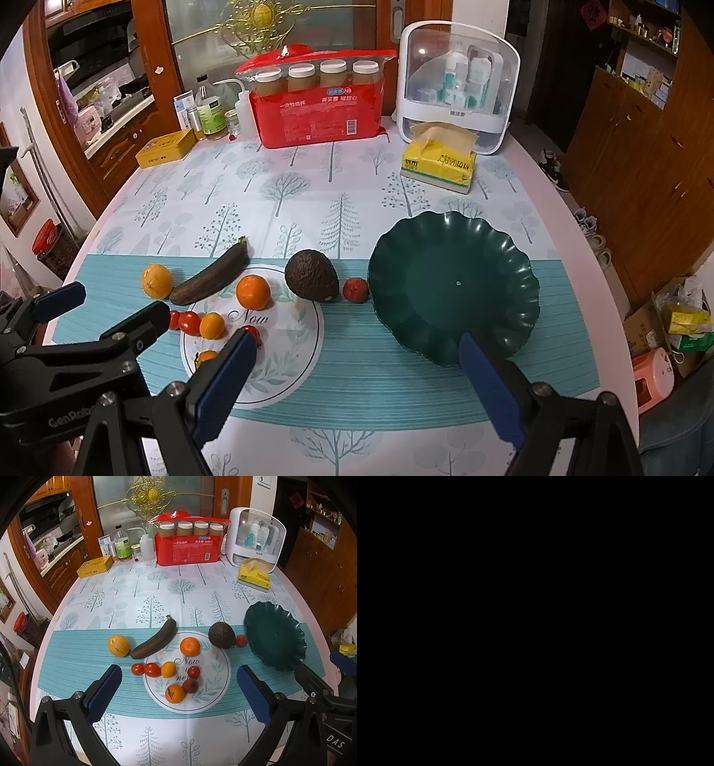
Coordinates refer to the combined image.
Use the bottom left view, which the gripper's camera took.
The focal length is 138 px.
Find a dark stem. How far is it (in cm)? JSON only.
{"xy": [170, 692], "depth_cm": 24.0}
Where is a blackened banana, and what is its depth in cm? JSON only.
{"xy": [154, 640], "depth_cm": 30.9}
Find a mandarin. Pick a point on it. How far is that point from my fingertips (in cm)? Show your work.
Where the fingertips would meet: pixel (177, 662), depth ≈ 13.1 cm
Mandarin: pixel (190, 646), depth ≈ 29.6 cm
Forward = object depth − fingertip depth = 29.6 − 13.1 = 16.5 cm
Right of the fingertips ≈ 2.8 cm
Down from the fingertips ≈ 0.8 cm
Straight-line distance = √(forward² + right² + down²) = √(16.5² + 2.8² + 0.8²) = 16.8 cm
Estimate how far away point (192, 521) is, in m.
0.40
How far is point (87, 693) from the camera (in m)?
0.07
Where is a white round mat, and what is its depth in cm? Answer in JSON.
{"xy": [214, 677], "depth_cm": 28.7}
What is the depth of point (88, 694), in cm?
6.5
